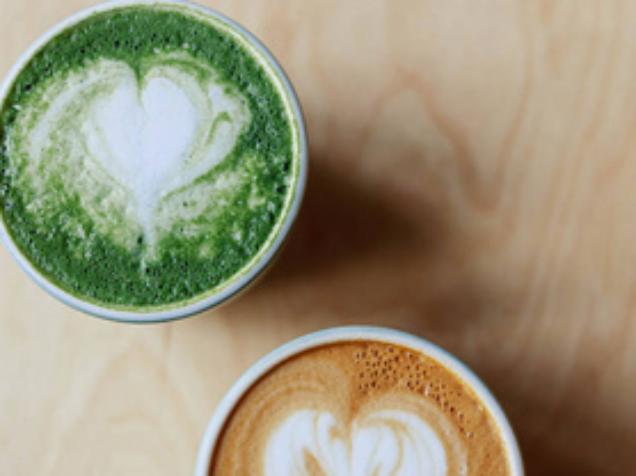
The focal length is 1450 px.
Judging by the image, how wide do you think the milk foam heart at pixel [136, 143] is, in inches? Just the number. 2.5
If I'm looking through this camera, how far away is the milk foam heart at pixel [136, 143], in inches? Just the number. 16.3
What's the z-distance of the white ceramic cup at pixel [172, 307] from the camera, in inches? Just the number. 15.9
